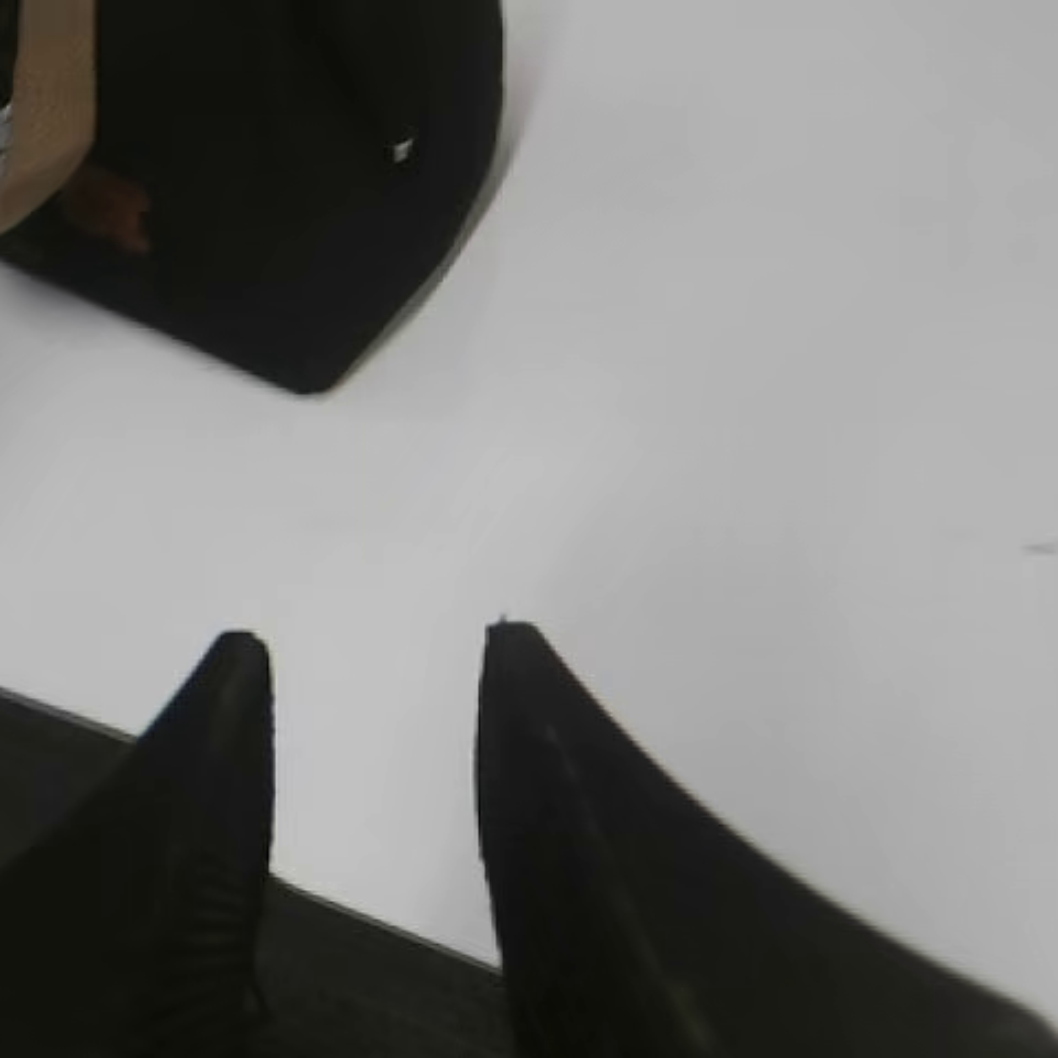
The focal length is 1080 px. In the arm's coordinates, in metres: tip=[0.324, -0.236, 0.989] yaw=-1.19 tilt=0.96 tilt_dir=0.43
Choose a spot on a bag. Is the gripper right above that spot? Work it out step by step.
Bag: at (247, 175)
Where the gripper would land: (422, 963)
Error right in the image ≈ -0.044 m
Error up in the image ≈ 0.215 m
Image right, in the arm's axes = (cos(yaw), sin(yaw)) = (cos(-1.19), sin(-1.19)) = (0.372, -0.928)
Image up, in the arm's axes = (-sin(yaw), cos(yaw)) = (0.928, 0.372)
Move = error right × image right + error up × image up = -0.044 × (0.372, -0.928) + 0.215 × (0.928, 0.372) = (0.183, 0.121) m
Target = tip + move = (0.324, -0.236) + (0.183, 0.121) = (0.507, -0.115) m
Length of the move = √(0.183² + 0.121²) = 0.219 m
Lined up (within 0.02 m)? 0.219 ≥ 0.02, so no
